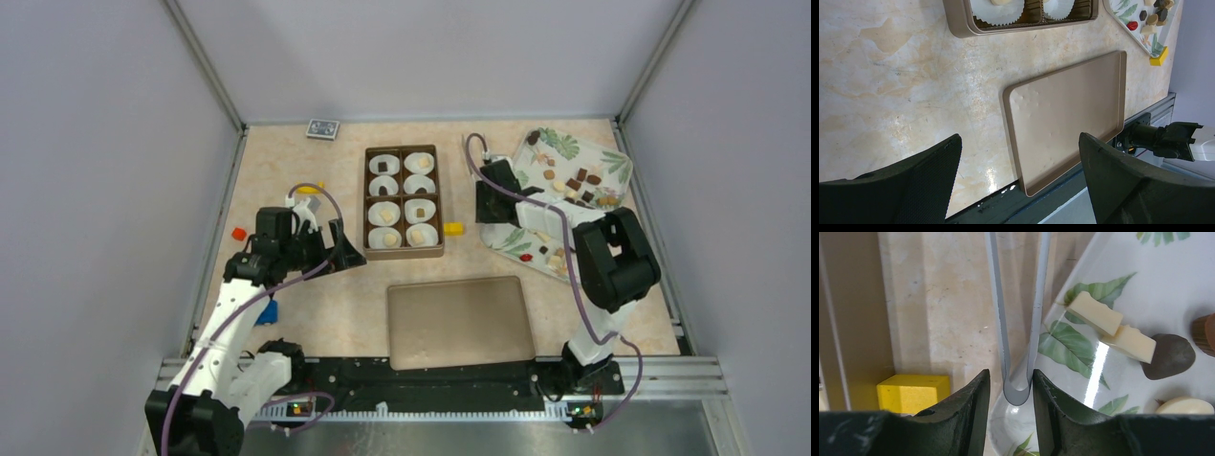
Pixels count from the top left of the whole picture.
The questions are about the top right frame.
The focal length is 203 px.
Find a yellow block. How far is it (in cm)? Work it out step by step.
Position in the image: (1160, 57)
Edge pixels: (1150, 65), (1168, 52)
Size in the image = sqrt((1168 - 1150)^2 + (65 - 52)^2) = 22 px
True size: about 5.8 cm
Depth = focal length * true size / size in the image = 203 * 5.8 / 22 = 53.5 cm
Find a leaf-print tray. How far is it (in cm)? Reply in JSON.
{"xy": [1123, 10], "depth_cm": 41.5}
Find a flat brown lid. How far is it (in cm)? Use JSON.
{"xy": [1067, 117], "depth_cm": 38.9}
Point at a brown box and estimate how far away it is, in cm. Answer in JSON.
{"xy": [959, 29], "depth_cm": 21.0}
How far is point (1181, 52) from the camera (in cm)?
67.3
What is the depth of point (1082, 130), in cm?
43.1
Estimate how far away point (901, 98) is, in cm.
21.7
